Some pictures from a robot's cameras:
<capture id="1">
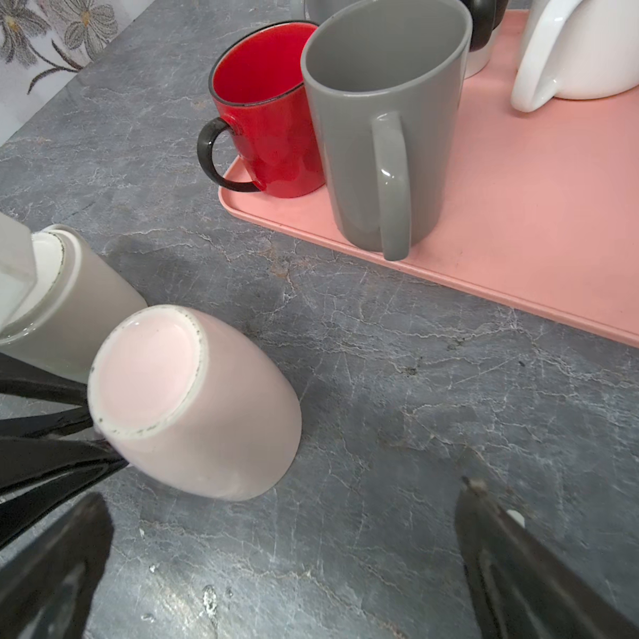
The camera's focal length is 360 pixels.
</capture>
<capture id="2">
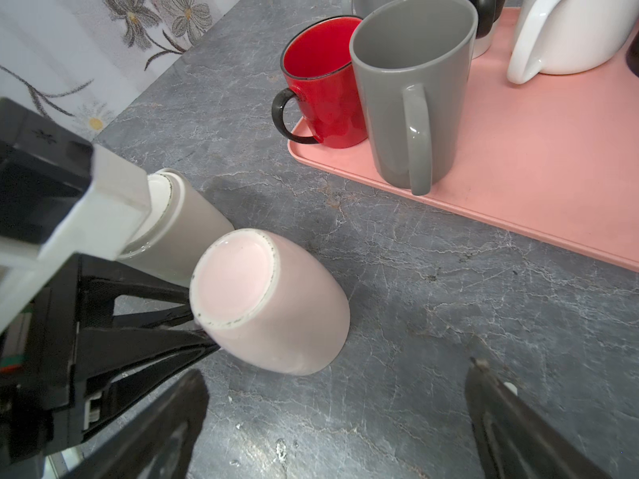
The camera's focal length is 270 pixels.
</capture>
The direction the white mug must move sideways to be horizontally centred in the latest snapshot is left.
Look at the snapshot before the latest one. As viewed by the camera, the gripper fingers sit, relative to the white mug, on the left.
